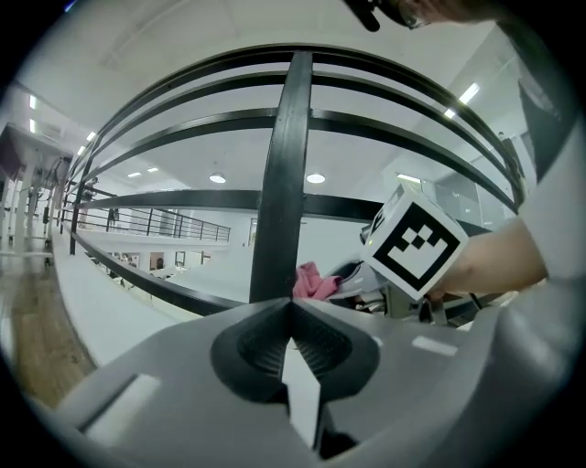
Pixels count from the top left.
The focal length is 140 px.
(1) Compute the depth of the surface at (x=165, y=243) in camera coordinates. I need it in m. Leave out the unit.
Solution: 3.16
(2) Compute the depth of the surface at (x=192, y=177) in camera coordinates. I need it in m. Leave out the unit.
Solution: 4.16
(3) Compute the depth of the surface at (x=243, y=228) in camera coordinates. I need it in m. Leave out the unit.
Solution: 7.45
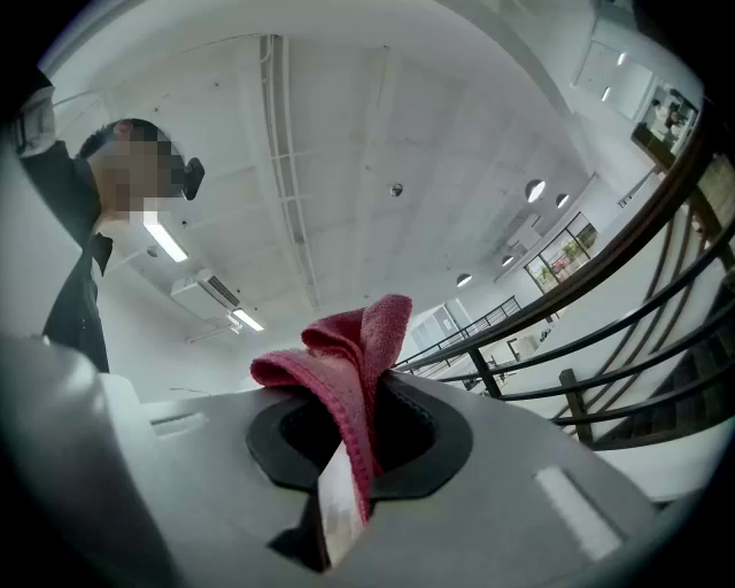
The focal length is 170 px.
(4) Compute the depth of the surface at (x=466, y=316) in camera coordinates. I need it in m. Leave out the unit.
Solution: 5.81
(5) Compute the depth of the surface at (x=472, y=307) in camera coordinates. I need it in m. Leave out the unit.
Solution: 5.94
(6) Compute the depth of the surface at (x=428, y=275) in camera coordinates. I need it in m. Leave out the unit.
Solution: 5.75
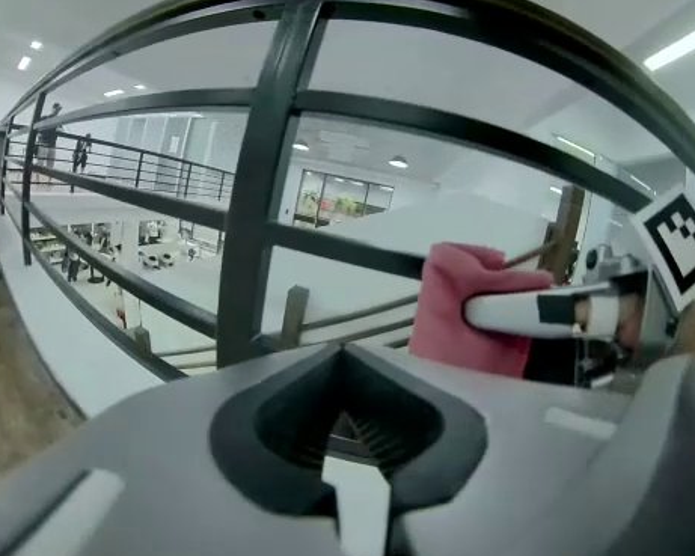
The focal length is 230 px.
(7) Compute the depth of the surface at (x=382, y=317) in camera coordinates. I need it in m. Leave out the unit.
Solution: 1.74
(8) Compute the depth of the surface at (x=516, y=113) in camera coordinates. I need it in m. Leave out the unit.
Solution: 1.80
(9) Compute the depth of the surface at (x=537, y=234) in camera coordinates. I need it in m. Leave out the unit.
Solution: 1.43
